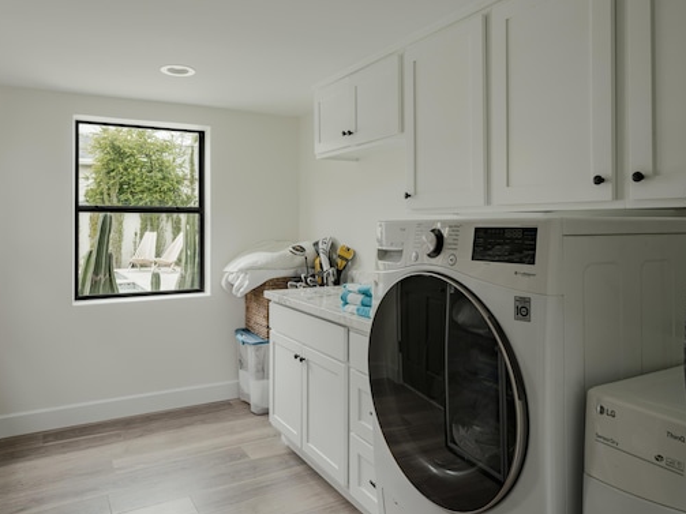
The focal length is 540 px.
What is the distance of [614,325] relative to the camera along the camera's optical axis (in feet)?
4.14

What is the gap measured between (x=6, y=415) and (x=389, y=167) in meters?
2.90

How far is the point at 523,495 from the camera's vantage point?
125cm

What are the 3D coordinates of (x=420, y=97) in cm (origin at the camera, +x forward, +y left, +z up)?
(247, -35, 72)

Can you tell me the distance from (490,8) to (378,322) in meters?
1.28

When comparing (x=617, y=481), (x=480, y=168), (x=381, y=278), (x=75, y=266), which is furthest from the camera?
(x=75, y=266)

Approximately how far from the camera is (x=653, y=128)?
5.11ft

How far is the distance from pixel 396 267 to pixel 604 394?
71cm

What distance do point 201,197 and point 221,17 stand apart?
2046 millimetres

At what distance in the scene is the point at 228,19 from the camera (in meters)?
2.35

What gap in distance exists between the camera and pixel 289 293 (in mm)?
3210

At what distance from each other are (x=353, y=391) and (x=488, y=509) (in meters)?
1.13

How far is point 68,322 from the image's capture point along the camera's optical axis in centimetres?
364

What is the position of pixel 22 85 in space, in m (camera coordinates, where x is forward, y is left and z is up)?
(3.38, 1.99, 1.07)

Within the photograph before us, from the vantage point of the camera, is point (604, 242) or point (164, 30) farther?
point (164, 30)

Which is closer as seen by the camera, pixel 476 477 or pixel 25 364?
pixel 476 477

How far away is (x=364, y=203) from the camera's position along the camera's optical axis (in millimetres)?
3568

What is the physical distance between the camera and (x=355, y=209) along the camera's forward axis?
3.68 metres

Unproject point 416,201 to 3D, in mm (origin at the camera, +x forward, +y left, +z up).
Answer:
(2525, -343, 260)

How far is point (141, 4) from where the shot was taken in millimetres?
2175

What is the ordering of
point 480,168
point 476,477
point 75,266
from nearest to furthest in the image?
point 476,477, point 480,168, point 75,266

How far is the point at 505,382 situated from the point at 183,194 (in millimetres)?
3365

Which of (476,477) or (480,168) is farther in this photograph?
(480,168)
